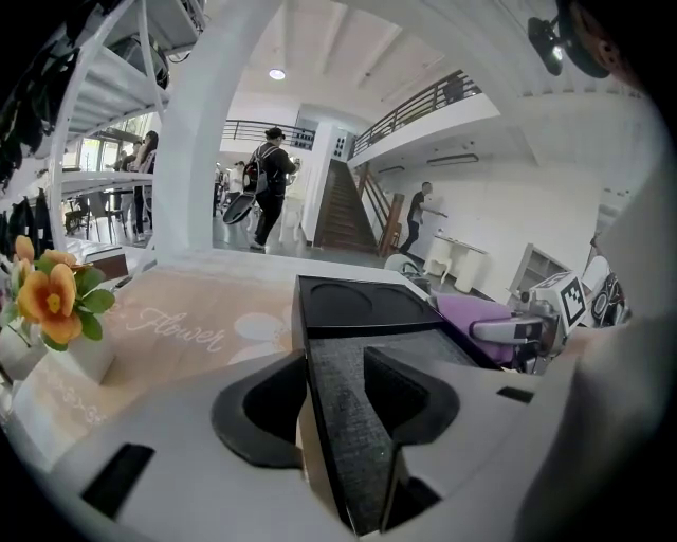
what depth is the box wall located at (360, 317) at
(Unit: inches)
~6.5 inches
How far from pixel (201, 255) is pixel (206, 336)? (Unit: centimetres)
~33.3 centimetres
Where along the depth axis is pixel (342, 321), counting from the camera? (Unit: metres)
~0.151 metres
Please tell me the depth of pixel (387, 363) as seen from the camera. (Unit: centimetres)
~8.2 centimetres
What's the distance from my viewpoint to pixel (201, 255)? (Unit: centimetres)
~38.8 centimetres
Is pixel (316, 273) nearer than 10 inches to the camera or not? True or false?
false
